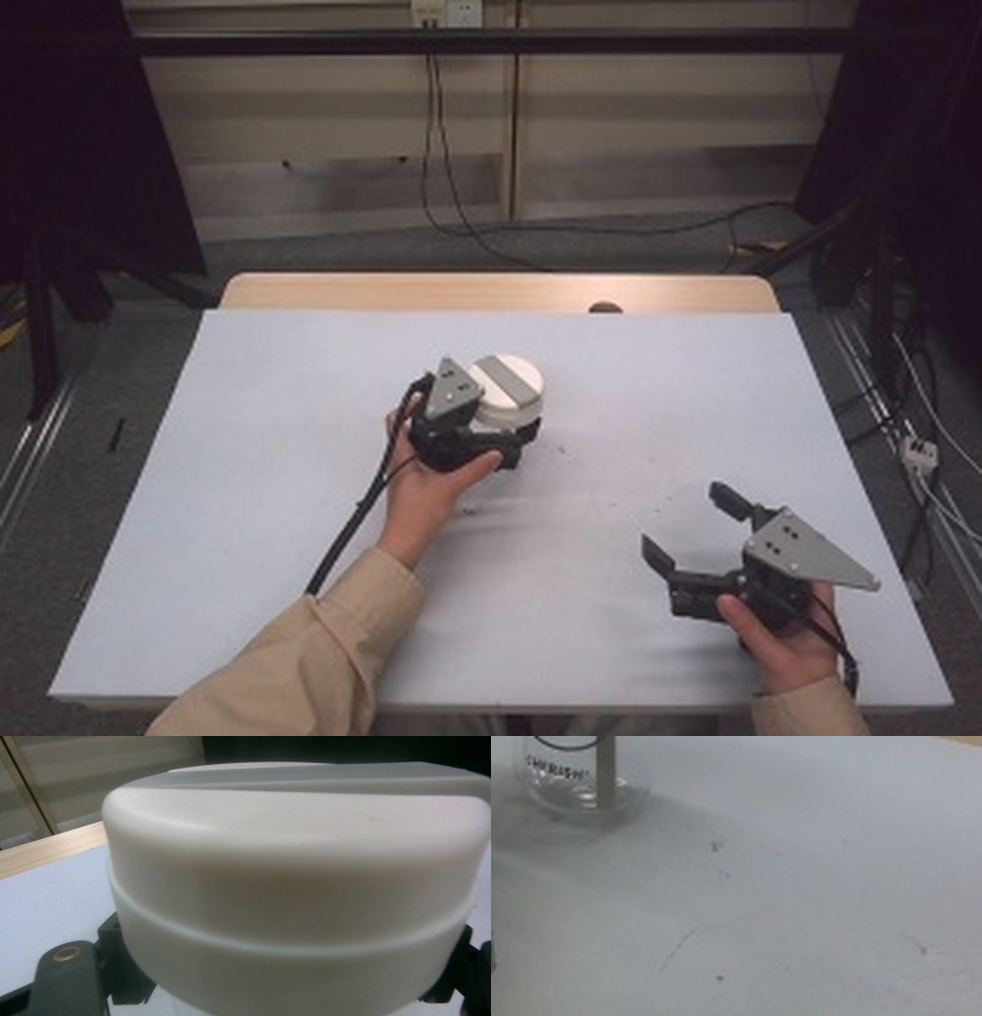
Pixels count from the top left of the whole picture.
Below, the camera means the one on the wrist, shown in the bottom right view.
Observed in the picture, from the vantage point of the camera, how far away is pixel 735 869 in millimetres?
259

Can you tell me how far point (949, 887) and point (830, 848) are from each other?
0.055 m

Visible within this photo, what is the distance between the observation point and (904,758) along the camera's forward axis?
37.7 cm

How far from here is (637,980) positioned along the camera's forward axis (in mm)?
199

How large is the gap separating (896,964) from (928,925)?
29 millimetres

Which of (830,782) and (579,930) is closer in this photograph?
(579,930)

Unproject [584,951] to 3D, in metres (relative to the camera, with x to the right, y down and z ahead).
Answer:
(-0.056, 0.027, 0.209)

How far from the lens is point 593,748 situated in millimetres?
256

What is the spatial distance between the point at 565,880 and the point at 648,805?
0.077 m

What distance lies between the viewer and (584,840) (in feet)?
0.896

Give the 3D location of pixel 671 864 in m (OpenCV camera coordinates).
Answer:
(-0.030, -0.006, 0.260)

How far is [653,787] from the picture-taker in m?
0.323

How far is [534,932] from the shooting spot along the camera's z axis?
0.216 meters

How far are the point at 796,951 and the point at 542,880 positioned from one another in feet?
0.368

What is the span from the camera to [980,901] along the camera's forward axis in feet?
0.815

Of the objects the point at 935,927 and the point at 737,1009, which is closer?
the point at 737,1009

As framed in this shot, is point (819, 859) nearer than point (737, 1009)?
No

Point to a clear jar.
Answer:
(576, 744)
